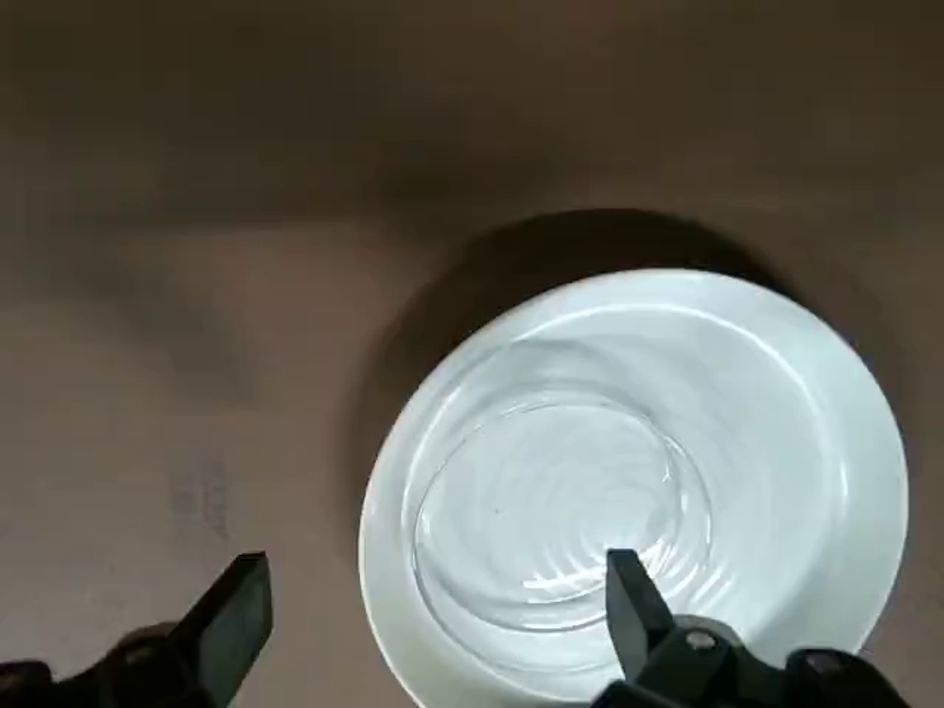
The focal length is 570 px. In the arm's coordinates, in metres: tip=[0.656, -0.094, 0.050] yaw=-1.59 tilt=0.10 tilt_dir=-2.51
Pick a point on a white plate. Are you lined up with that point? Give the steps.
White plate: pixel (702, 375)
Going straight down, the gripper lands at: (442, 493)
Gap right in the picture ≈ 0.089 m
Gap up in the picture ≈ 0.039 m
Picture right, in the arm's axes = (cos(yaw), sin(yaw)) = (cos(-1.59), sin(-1.59)) = (-0.019, -1.000)
Picture up, in the arm's axes = (-sin(yaw), cos(yaw)) = (1.000, -0.019)
Move = gap right · picture right + gap up · picture up = 0.089 · (-0.019, -1.000) + 0.039 · (1.000, -0.019) = (0.037, -0.090) m
New position = tip + move = (0.656, -0.094) + (0.037, -0.090) = (0.693, -0.184) m
Distance to move = √(0.037² + (-0.090)²) = 0.097 m
Lined up (within 0.02 m)? 0.097 ≥ 0.02, so no
